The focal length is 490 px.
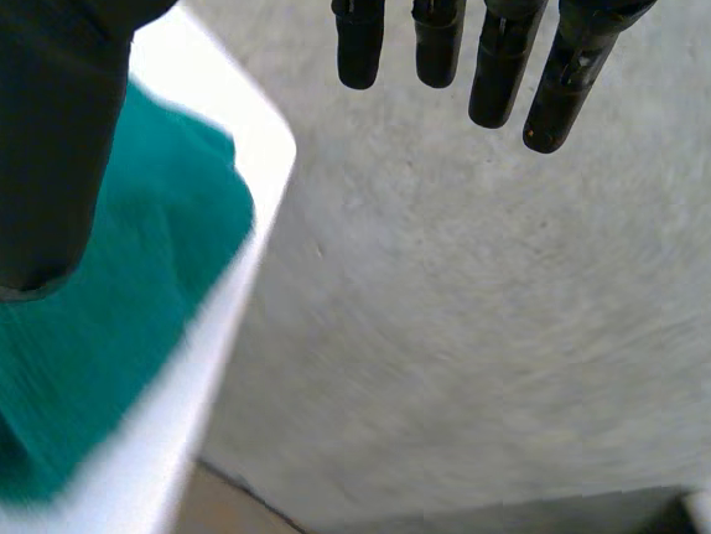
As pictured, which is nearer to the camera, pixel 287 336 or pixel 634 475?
pixel 287 336

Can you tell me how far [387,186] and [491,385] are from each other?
0.40 meters

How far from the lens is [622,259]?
2.111 feet

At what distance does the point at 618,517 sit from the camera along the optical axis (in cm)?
103.3

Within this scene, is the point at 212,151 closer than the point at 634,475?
Yes

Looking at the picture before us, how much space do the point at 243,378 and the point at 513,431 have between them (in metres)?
0.49

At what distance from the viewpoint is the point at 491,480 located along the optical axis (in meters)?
0.98

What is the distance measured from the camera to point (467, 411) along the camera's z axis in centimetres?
85.3

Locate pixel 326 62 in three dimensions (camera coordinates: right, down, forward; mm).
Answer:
(-31, -218, 515)

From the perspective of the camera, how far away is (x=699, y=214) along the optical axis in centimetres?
59.7

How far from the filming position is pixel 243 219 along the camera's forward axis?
285mm

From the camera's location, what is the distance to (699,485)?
3.084 ft

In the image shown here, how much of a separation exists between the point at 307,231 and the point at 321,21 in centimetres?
25.7

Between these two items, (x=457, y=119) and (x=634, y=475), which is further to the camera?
(x=634, y=475)

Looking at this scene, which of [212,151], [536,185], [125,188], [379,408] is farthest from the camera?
[379,408]

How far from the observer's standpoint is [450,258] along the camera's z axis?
659 mm

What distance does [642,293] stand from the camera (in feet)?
2.21

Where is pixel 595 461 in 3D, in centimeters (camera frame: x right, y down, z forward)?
(44.4, 36.0, 91.6)

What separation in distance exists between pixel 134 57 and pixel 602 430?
89.7cm

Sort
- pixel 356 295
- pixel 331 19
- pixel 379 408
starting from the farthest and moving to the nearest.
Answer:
pixel 379 408 > pixel 356 295 > pixel 331 19

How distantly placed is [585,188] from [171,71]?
47.2 centimetres

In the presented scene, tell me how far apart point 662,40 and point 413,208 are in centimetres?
30.6

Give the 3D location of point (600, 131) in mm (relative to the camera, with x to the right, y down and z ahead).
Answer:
(271, -150, 543)
